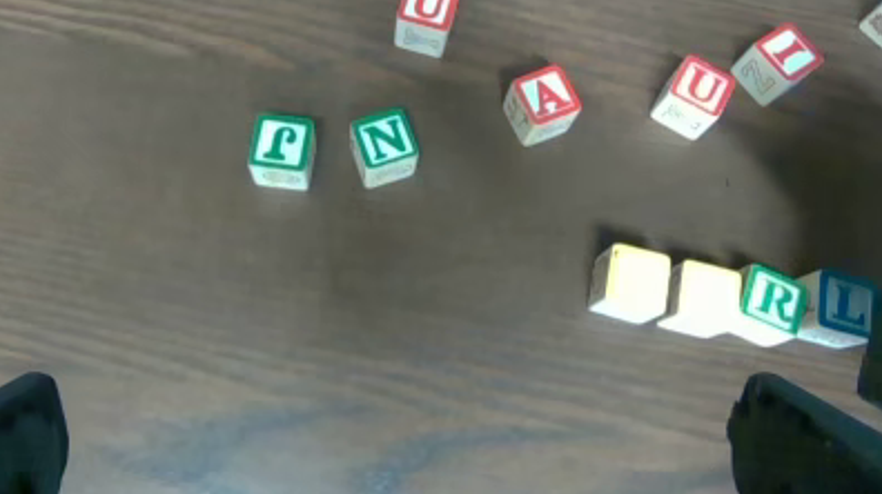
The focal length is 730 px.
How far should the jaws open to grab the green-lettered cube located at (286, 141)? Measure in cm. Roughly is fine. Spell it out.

Three centimetres

